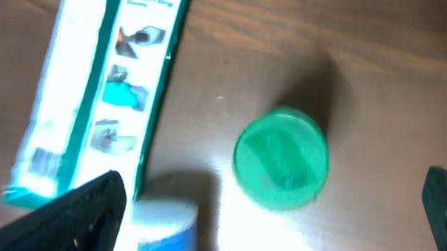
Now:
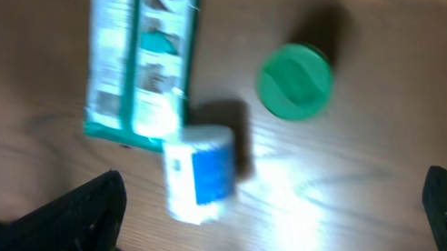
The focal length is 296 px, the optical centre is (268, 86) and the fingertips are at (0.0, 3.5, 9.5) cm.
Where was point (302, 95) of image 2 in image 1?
[290, 176]
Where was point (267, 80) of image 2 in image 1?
[247, 152]
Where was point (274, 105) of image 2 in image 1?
[252, 186]
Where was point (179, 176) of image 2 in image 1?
out of view
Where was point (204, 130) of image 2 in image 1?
[162, 208]
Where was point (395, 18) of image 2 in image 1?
[397, 91]
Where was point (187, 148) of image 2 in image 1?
[138, 234]
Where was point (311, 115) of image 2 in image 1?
[298, 201]
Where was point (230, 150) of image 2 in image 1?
[190, 236]
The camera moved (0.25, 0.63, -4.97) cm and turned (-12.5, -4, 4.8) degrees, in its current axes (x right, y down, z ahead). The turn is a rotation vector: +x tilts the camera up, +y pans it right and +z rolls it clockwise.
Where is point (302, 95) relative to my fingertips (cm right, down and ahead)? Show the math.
Same point in image 1: (290, 176)
Lens distortion: small
With the camera's turn undone = (290, 176) rotated by (12.5, 4, -4.8) degrees = (314, 106)
Parallax in x = 314 - 302 = 12 px
Pixels from centre = 314 - 268 = 46 px
Depth = (focal length * move right - pixels from centre * move ahead) / parallax = (296 * 0.25 - 46 * (-4.97)) / 12 = (74 - (-228.62)) / 12 = 302.62 / 12 = 25.2 cm
Right of the camera = (x - centre x) * depth / focal length = (302 - 268) * 25.2 / 296 = 2.9 cm
Down from the camera = (y - centre y) * depth / focal length = (95 - 86) * 25.2 / 296 = 0.8 cm
From the fingertips = (right, down, depth) - fingertips = (2.9, 0.8, 25.2) - (0.0, 3.5, 9.5) = (2.9, -2.7, 15.7) cm
Would the fingertips close on that exact spot? no
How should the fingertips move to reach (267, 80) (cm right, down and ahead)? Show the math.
Same point in image 1: (247, 152)
Lens distortion: small
With the camera's turn undone = (247, 152) rotated by (12.5, 4, -4.8) degrees = (271, 87)
Parallax in y = 87 - 80 = 7 px, too small to triangulate
Depth ~ 25.5 cm
Right of the camera = (x - centre x) * depth / focal length = (267 - 268) * 25.5 / 296 = -0.1 cm
Down from the camera = (y - centre y) * depth / focal length = (80 - 86) * 25.5 / 296 = -0.5 cm
From the fingertips = (right, down, depth) - fingertips = (-0.1, -0.5, 25.5) - (0.0, 3.5, 9.5) = (-0.1, -4.0, 16.0) cm
Would the fingertips close on that exact spot? no
